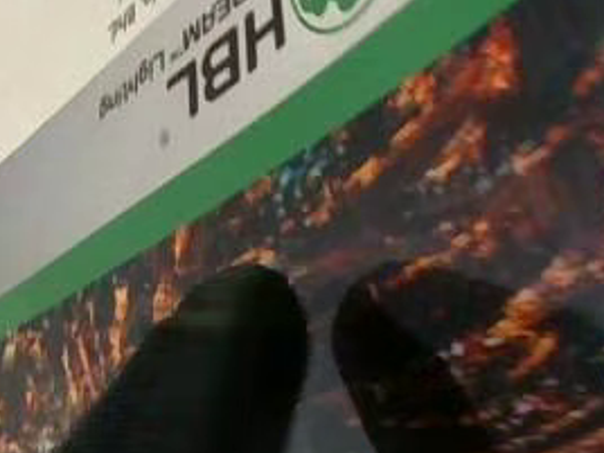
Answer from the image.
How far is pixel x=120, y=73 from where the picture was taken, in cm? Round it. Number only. 16
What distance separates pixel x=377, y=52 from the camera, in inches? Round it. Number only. 4
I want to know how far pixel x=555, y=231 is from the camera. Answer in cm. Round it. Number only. 9
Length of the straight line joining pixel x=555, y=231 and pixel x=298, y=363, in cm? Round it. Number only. 3
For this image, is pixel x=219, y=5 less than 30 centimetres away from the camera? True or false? true
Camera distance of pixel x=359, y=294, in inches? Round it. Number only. 4
